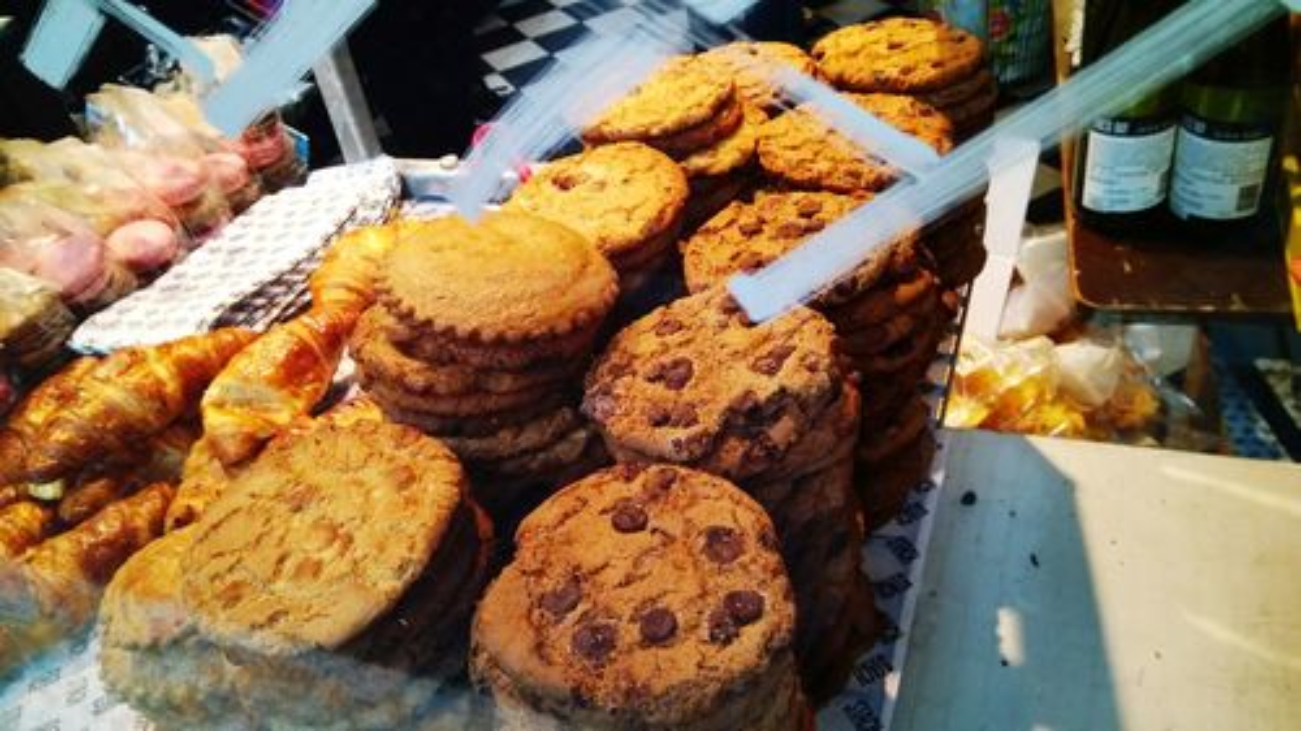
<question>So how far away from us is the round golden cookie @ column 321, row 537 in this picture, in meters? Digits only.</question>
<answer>0.365</answer>
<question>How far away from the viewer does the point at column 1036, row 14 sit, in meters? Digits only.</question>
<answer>0.755</answer>
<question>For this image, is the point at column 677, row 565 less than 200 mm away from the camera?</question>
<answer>no</answer>
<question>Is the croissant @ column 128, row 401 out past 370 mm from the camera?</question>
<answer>yes</answer>
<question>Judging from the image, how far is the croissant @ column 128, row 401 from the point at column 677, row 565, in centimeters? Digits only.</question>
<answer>28.1</answer>
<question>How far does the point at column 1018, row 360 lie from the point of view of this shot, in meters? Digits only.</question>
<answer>0.719</answer>
